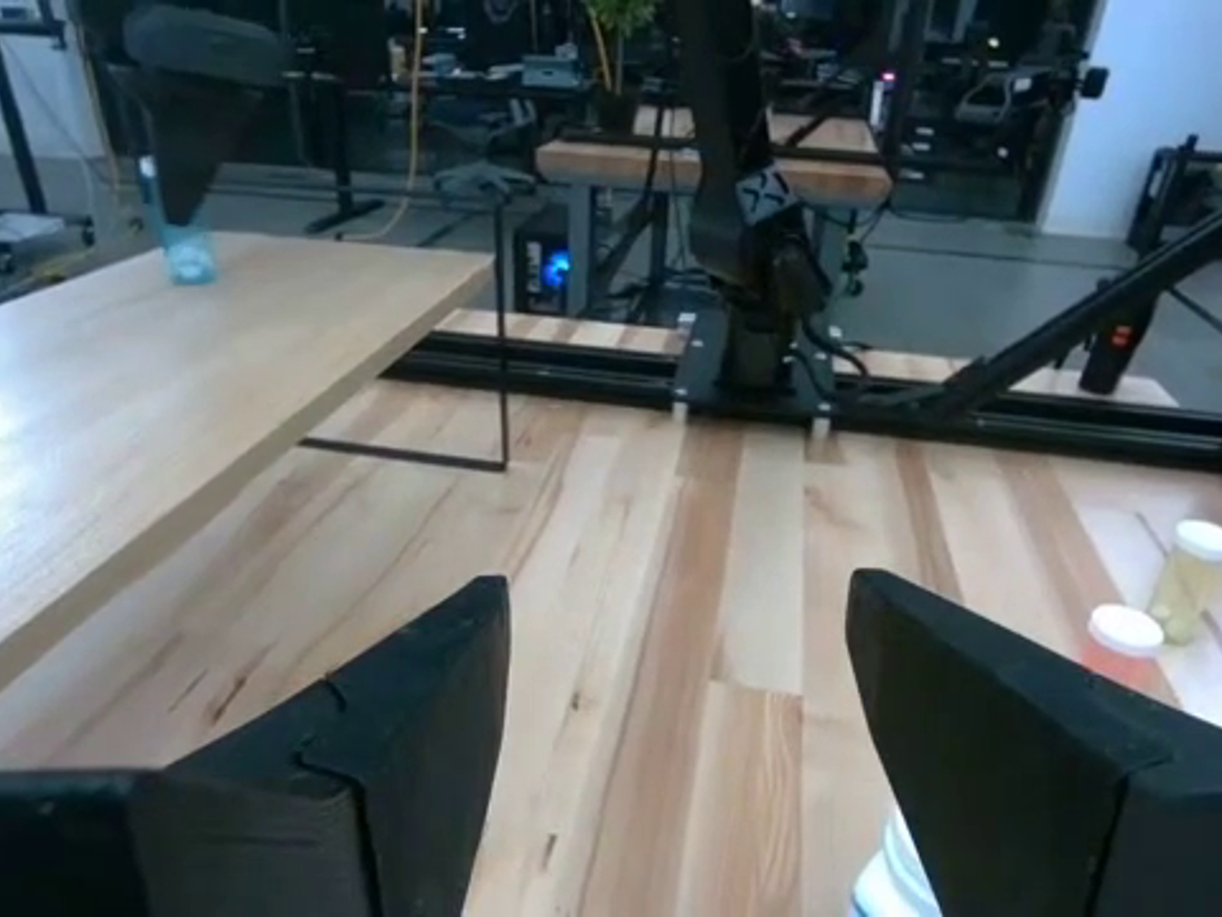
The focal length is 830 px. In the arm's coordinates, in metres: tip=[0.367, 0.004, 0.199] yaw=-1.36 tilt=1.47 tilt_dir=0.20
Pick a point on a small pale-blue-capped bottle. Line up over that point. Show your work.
Small pale-blue-capped bottle: pixel (189, 243)
Going straight down, the gripper lands: below the image
Gap right in the image ~ -0.220 m
Gap up in the image ~ 0.339 m
Image right, in the arm's axes = (cos(yaw), sin(yaw)) = (cos(-1.36), sin(-1.36)) = (0.209, -0.978)
Image up, in the arm's axes = (-sin(yaw), cos(yaw)) = (0.978, 0.209)
Move = gap right * image right + gap up * image up = -0.220 * (0.209, -0.978) + 0.339 * (0.978, 0.209) = (0.286, 0.286) m
Goal = tip + move = (0.367, 0.004) + (0.286, 0.286) = (0.653, 0.290) m
Distance to move = sqrt(0.286**2 + 0.286**2) = 0.404 m
Lined up to begin with (within 0.02 m)? 0.404 >= 0.02, so no
